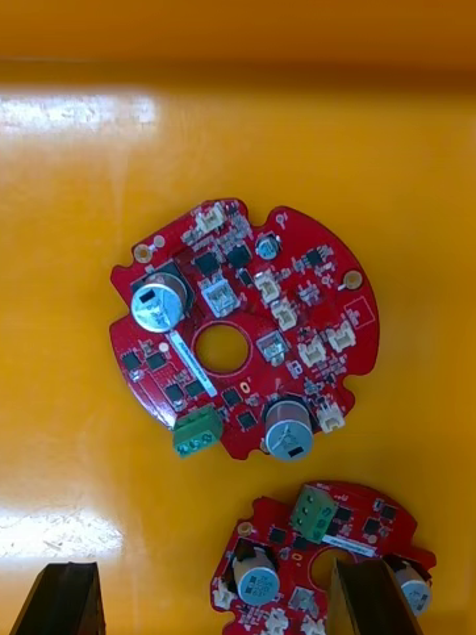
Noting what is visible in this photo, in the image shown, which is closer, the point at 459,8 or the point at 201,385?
the point at 459,8

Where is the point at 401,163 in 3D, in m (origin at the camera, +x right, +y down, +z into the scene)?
(0.055, -0.052, 0.177)

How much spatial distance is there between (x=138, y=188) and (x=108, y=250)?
0.023 meters

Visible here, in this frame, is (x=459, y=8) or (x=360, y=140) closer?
(x=459, y=8)

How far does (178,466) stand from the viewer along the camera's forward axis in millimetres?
199

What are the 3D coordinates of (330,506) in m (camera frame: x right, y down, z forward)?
(0.035, 0.071, 0.192)

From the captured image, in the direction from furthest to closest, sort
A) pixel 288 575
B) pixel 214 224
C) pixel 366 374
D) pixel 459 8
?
pixel 288 575
pixel 366 374
pixel 214 224
pixel 459 8

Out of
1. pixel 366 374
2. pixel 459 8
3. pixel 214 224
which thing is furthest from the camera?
pixel 366 374

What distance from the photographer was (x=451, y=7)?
0.401ft

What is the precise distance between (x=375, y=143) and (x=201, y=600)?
193mm

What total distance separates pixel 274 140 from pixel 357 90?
3.1 centimetres

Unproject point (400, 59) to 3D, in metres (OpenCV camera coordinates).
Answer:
(0.049, -0.078, 0.159)

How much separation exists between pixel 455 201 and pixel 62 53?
136 mm

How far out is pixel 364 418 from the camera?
0.200 meters

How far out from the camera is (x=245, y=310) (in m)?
0.175

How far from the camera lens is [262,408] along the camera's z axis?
0.616 feet

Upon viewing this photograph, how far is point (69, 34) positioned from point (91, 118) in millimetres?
28

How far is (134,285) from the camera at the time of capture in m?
0.172

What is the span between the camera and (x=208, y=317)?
0.579ft

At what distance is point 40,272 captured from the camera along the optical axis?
0.573 feet

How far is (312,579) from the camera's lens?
21.2 centimetres

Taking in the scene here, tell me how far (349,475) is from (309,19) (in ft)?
0.524

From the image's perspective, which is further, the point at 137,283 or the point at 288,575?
the point at 288,575
